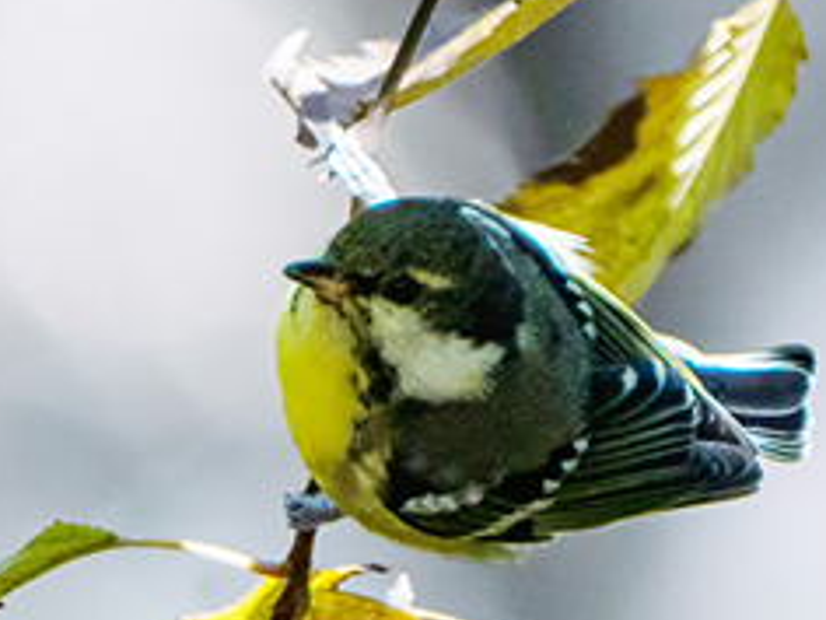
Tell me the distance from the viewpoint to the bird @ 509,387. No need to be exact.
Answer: The range from the camera to the bird @ 509,387 is 49cm.
